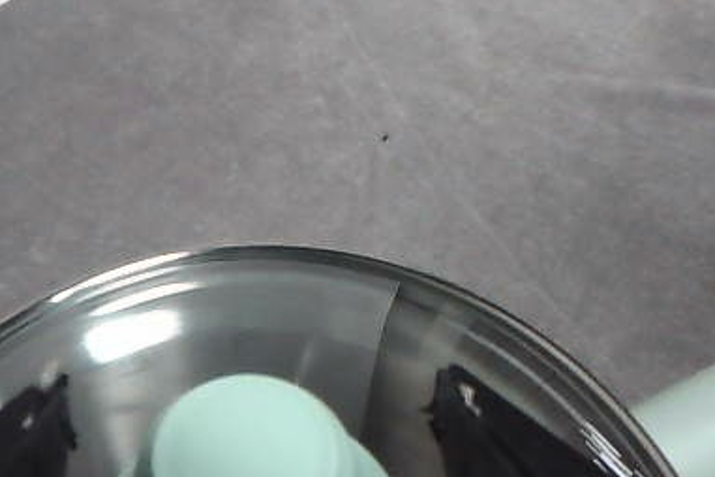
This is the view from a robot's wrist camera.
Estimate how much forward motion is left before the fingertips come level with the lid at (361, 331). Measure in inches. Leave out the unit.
2.7

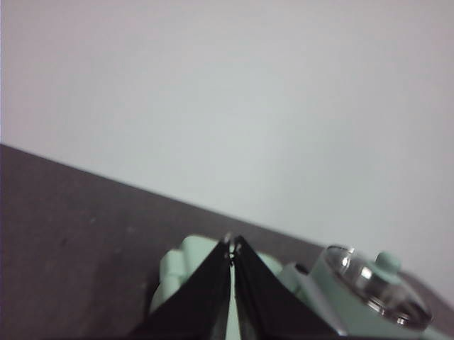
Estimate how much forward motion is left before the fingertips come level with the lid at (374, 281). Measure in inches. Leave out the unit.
10.4

